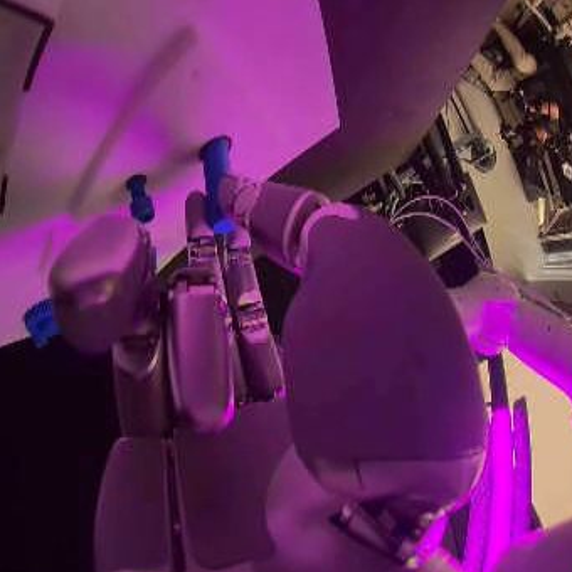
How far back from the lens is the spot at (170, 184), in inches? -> 5.2 inches
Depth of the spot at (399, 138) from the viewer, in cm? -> 32.5 centimeters
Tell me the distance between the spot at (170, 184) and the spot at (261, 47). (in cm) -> 8.9 centimeters
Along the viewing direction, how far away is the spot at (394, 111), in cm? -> 21.9 centimeters
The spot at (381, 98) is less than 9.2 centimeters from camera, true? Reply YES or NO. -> NO
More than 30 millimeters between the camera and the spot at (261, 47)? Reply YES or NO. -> YES
